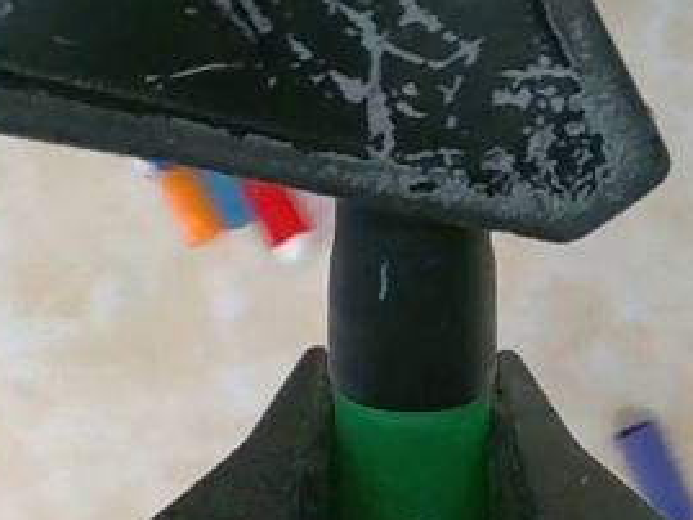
How far does the camera sit from pixel (300,325)?
1: 36.6 cm
2: 56.6 cm
3: 87.6 cm
4: 135.3 cm
Answer:
1: 36.6 cm
How far does the camera sit from pixel (83,423)?
1: 82.9 cm
2: 43.7 cm
3: 157.3 cm
4: 23.0 cm
Answer:
2: 43.7 cm
How far does the camera sit from pixel (403,426)?
1: 7.2 cm
2: 10.2 cm
Answer:
2: 10.2 cm
How far does the camera sit from pixel (94,428)?
1: 22.7 cm
2: 11.9 cm
3: 43.3 cm
4: 82.8 cm
Answer:
3: 43.3 cm
How far does the camera sit from pixel (127,148)?
1: 2.3 cm
2: 8.5 cm
3: 16.5 cm
4: 4.4 cm
Answer:
2: 8.5 cm
How far does the camera sit from pixel (184,111)?
1: 8.5 cm
2: 15.0 cm
Answer:
1: 8.5 cm
So how far is pixel (127,148) from pixel (75,454)?
1: 100.5 cm
2: 163.8 cm
3: 61.6 cm
4: 37.8 cm
Answer:
4: 37.8 cm
What is the distance between pixel (184,111) and pixel (300,325), measured point to point?
1: 57.5 cm
2: 28.3 cm
Answer:
2: 28.3 cm
